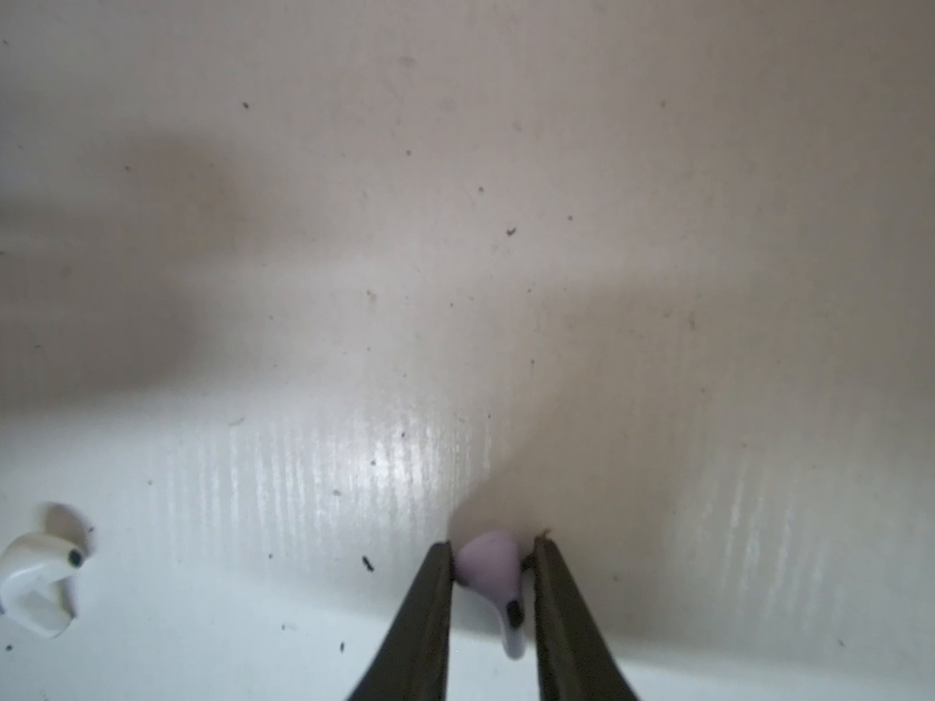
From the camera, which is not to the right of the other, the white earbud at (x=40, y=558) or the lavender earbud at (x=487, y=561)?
The white earbud

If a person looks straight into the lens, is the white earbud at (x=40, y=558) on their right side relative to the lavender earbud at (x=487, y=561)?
Yes

